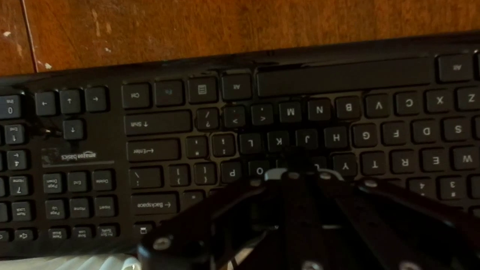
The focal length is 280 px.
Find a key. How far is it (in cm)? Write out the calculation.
Location: (235, 83)
Endpoints: (222, 88), (251, 86)
Apparent span = sqrt((251 - 222)^2 + (88 - 86)^2) = 29 px
Physical span: about 1.9 cm
Depth = focal length * physical span / apparent span = 280 * 1.9 / 29 = 18.3 cm
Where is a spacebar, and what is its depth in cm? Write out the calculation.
Location: (402, 72)
Endpoints: (258, 84), (432, 70)
Apparent span = sqrt((432 - 258)^2 + (84 - 70)^2) = 175 px
Physical span: about 11.1 cm
Depth = focal length * physical span / apparent span = 280 * 11.1 / 175 = 17.8 cm
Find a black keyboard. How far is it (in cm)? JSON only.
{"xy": [130, 138], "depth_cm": 19.6}
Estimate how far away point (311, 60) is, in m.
0.18
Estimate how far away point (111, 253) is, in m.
0.20
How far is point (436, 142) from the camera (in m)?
0.18
